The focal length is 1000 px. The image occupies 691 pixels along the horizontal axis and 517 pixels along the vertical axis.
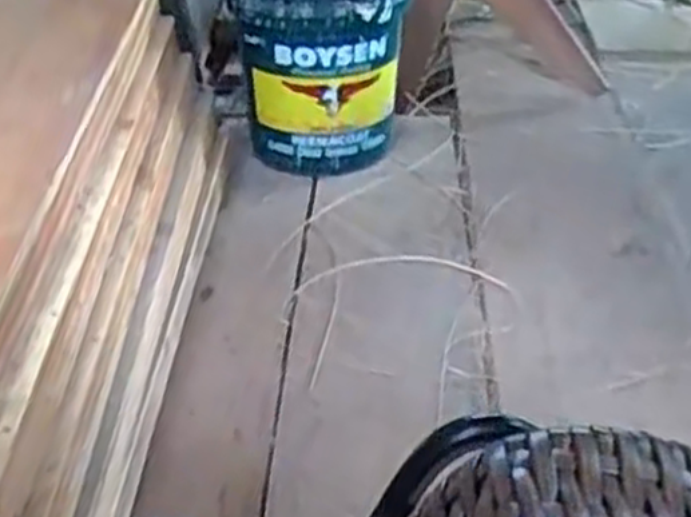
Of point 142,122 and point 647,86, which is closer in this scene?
point 142,122

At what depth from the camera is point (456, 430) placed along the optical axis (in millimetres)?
358

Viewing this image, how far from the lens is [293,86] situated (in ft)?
5.39

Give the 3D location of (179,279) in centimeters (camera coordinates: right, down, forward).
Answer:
(-23.3, 3.0, 140.2)

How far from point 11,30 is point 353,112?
55.3 centimetres

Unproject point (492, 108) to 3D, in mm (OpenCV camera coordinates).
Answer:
(299, -303, 2060)

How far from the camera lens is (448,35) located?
2353 millimetres

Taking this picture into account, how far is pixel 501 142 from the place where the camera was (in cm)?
190.1

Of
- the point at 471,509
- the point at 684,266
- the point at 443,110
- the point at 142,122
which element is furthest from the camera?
the point at 443,110

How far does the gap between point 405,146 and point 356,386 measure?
694mm

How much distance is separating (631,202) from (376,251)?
440 mm

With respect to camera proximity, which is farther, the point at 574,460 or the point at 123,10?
the point at 123,10

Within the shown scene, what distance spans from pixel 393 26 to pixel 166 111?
0.40 meters

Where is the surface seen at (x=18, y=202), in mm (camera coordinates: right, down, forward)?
(-331, -57, 1009)

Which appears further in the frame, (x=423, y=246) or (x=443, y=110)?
(x=443, y=110)

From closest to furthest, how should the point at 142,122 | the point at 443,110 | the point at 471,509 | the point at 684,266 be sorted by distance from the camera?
1. the point at 471,509
2. the point at 142,122
3. the point at 684,266
4. the point at 443,110

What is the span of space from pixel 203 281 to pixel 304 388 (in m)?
0.31

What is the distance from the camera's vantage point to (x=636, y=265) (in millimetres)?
1482

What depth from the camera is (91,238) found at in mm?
1107

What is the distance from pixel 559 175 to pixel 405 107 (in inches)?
14.22

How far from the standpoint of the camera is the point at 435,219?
1625 mm

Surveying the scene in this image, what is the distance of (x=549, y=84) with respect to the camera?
2.07 meters

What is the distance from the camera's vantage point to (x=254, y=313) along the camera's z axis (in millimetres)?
1433
